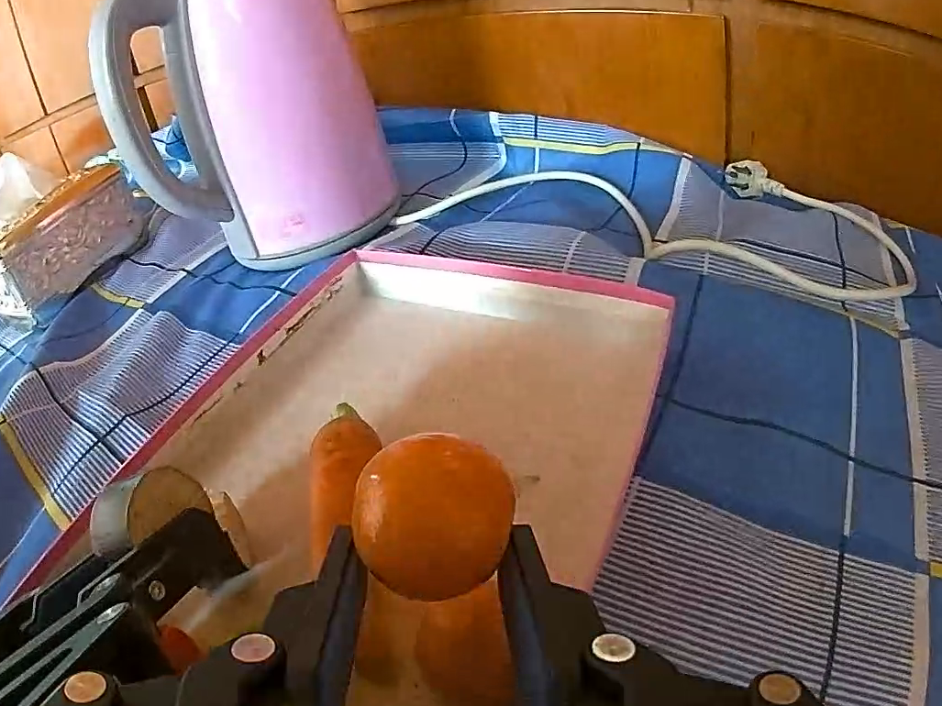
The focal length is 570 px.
Query: If a ripple spread out evenly in all directions from the camera, which object would it pass first, the small orange fruit @ (435, 501) or the pink kettle @ (277, 115)?
A: the small orange fruit
B: the pink kettle
Result: A
Query: Assuming they are the same real size, which would fill more of this camera's frame, the pink kettle @ (277, 115) or the small orange fruit @ (435, 501)?
A: the pink kettle
B: the small orange fruit
Result: B
Query: If the photo were cut vertically halfway between the pink kettle @ (277, 115) and the small orange fruit @ (435, 501), would the small orange fruit @ (435, 501) be on the left or right piece?
A: right
B: left
Result: A
Query: Suppose a drawer is sized exactly for the small orange fruit @ (435, 501). Could the pink kettle @ (277, 115) go in it?
A: no
B: yes
Result: A
